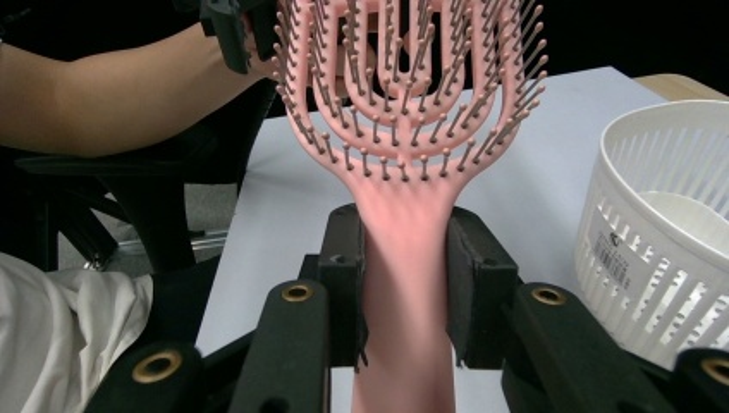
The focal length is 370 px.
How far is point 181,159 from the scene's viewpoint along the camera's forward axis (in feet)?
1.312

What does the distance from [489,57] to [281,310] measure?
0.237 feet

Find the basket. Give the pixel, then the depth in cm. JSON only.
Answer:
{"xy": [662, 233], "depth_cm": 16.9}

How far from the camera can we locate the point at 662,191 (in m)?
0.271

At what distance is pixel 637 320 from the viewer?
20.5 cm

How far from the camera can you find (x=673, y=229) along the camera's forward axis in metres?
0.164

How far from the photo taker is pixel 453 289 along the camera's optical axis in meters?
0.083

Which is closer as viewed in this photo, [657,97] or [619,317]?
[619,317]

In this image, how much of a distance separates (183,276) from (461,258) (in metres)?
0.401

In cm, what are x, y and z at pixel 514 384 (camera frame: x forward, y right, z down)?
(6.9, 2.8, 3.3)

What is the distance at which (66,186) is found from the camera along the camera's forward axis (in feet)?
3.516

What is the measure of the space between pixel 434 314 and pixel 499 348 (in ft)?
0.054

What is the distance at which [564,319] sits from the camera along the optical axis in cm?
6.2

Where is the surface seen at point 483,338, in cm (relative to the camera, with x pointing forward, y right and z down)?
(7.3, 2.4, 2.6)

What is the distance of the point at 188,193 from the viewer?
1443 mm

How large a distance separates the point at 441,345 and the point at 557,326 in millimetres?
32

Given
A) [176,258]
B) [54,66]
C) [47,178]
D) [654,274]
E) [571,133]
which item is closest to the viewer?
[654,274]

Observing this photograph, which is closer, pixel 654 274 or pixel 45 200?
pixel 654 274
